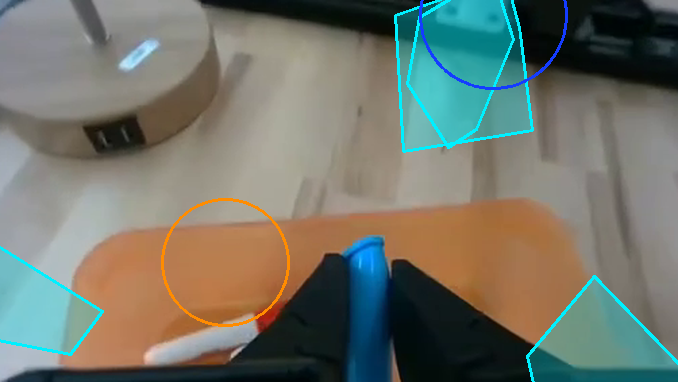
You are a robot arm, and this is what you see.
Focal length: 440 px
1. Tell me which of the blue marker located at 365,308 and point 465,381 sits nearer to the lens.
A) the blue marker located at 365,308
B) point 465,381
B
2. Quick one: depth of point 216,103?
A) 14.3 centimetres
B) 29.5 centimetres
B
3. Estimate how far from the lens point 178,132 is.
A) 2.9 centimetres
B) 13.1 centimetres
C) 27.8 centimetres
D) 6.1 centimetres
C
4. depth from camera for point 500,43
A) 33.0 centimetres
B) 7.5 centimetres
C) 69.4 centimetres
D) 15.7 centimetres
A
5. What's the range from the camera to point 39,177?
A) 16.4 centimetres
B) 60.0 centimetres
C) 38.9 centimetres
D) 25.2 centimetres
D
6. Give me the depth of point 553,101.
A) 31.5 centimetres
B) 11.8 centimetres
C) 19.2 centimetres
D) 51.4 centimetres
A
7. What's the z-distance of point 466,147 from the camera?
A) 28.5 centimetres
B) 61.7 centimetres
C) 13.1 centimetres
A
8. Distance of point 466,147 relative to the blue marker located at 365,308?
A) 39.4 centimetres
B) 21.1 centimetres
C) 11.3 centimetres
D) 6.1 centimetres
B
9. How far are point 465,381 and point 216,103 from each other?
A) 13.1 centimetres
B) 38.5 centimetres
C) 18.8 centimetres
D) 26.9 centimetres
D
